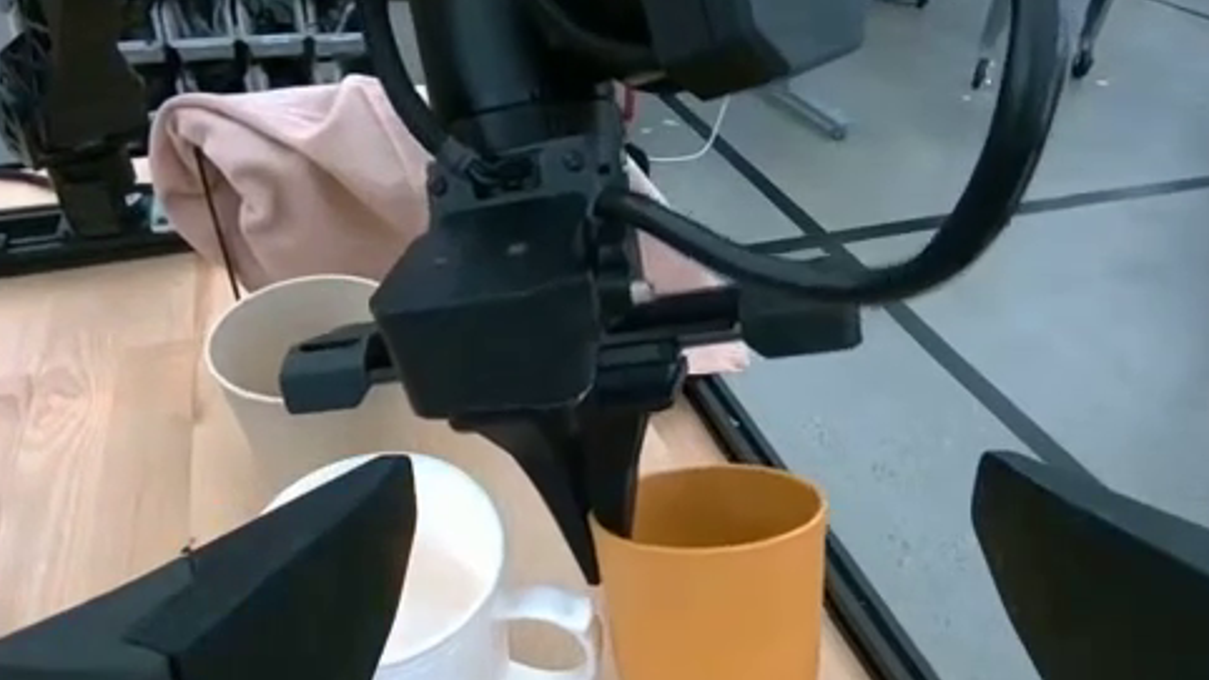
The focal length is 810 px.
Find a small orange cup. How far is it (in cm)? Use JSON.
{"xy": [716, 590], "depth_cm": 23.9}
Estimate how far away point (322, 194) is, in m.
0.383
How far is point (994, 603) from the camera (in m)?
1.413
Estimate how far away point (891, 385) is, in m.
1.850
